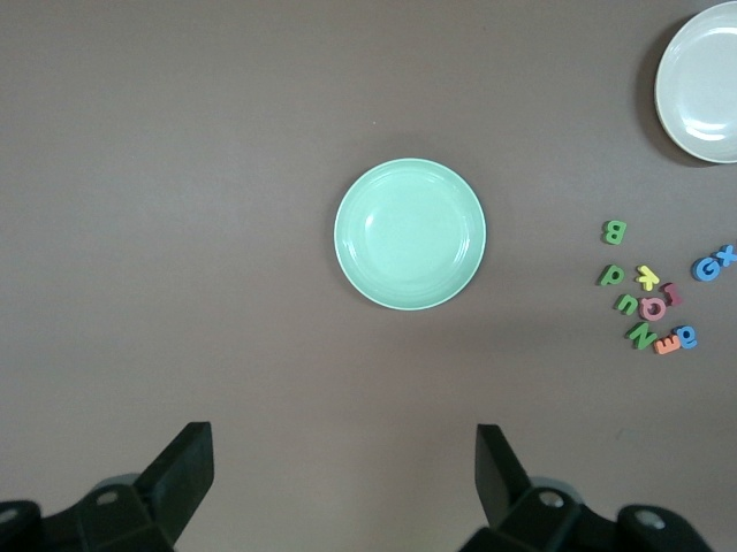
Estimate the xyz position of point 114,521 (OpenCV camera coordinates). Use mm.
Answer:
(-56, 52, 96)

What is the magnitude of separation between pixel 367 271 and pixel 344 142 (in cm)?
17.8

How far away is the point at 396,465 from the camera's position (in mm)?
656

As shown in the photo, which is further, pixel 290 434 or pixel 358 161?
pixel 290 434

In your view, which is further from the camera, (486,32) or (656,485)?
(656,485)

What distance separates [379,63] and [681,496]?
76.8 cm

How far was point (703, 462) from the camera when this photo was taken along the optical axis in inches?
26.04

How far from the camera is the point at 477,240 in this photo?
23.41 inches

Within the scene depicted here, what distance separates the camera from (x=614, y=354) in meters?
0.64

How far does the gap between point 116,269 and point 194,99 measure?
25.6 centimetres

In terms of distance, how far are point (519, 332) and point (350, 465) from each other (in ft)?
1.03

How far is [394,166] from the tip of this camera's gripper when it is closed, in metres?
0.47

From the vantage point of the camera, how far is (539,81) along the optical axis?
59.1 cm

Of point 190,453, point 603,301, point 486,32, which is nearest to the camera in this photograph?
point 190,453

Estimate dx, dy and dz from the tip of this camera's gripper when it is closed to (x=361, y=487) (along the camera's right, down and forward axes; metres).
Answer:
(-0.006, 0.244, 0.496)

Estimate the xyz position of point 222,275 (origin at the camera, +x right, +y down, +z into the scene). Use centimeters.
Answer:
(-20.7, -0.8, 61.8)

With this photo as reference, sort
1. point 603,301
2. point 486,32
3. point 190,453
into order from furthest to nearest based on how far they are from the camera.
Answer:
point 603,301 → point 486,32 → point 190,453

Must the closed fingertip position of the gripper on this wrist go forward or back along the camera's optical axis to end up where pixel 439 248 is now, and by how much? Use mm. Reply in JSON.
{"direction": "forward", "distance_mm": 447}

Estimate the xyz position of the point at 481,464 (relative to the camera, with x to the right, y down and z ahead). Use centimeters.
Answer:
(3.7, 6.1, 14.8)

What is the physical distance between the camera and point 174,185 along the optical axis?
60.2cm

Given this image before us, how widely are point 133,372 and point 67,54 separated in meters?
0.43

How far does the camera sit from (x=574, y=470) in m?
0.66

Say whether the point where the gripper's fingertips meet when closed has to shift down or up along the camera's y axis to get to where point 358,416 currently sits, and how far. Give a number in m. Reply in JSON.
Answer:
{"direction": "down", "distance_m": 0.135}

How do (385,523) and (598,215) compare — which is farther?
(385,523)

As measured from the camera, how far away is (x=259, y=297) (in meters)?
0.62

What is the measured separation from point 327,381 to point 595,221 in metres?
0.44

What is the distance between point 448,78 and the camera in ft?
1.94
